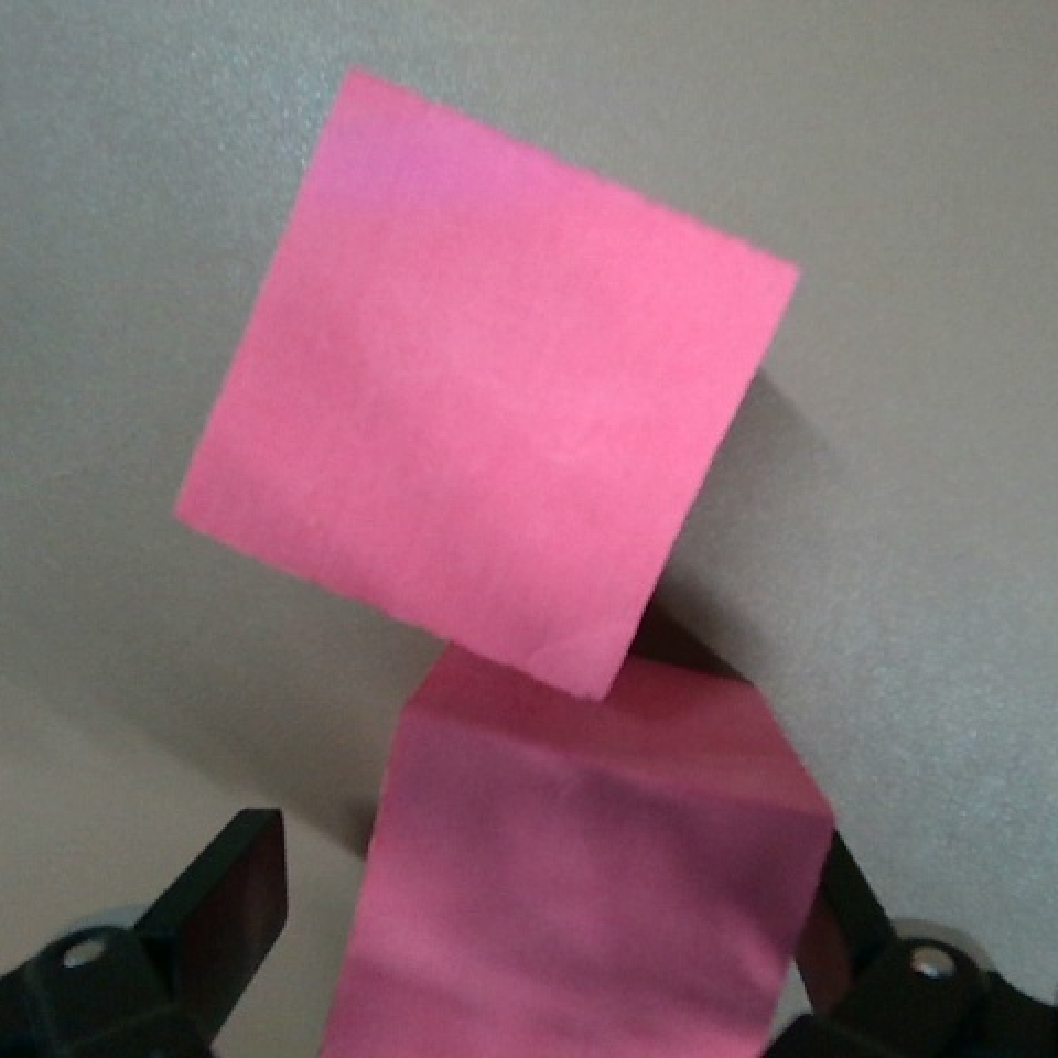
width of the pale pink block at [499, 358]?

It measures about 2.3 inches.

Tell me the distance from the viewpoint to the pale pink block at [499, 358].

I'd say 4.1 inches.

